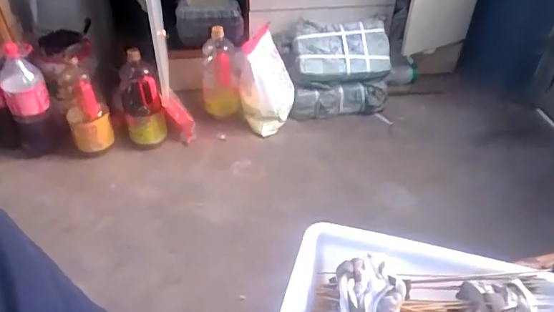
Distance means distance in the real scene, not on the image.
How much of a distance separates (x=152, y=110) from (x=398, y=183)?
0.654m

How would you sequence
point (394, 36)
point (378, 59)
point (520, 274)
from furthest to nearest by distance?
1. point (394, 36)
2. point (378, 59)
3. point (520, 274)

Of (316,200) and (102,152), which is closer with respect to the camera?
(316,200)

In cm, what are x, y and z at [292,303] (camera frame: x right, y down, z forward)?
(2.2, 20.7, 65.2)

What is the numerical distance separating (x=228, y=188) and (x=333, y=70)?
0.494m

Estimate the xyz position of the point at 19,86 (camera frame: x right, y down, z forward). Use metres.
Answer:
(-0.626, -0.168, 1.128)

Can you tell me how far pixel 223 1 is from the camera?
1.224 meters

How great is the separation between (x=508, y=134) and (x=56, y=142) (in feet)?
4.025

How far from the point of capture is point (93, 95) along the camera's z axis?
1.139m

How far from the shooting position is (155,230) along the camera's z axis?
3.643ft

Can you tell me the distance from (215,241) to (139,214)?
0.694 ft

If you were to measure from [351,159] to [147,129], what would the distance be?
54.2 cm

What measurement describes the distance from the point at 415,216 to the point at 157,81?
73.1 cm

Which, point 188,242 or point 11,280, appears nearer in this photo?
point 11,280

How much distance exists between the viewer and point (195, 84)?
4.448 ft

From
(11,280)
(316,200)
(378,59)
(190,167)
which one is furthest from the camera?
(378,59)

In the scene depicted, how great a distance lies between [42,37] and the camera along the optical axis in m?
1.290

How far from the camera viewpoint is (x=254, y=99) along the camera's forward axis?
1282 mm

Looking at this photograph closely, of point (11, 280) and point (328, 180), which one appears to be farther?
point (328, 180)

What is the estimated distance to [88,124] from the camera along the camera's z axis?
116.9cm

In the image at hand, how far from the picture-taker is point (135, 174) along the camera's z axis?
114.6 cm

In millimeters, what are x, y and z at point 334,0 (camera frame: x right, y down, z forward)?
(151, -407, 1212)

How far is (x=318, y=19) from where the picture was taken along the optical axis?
1357mm
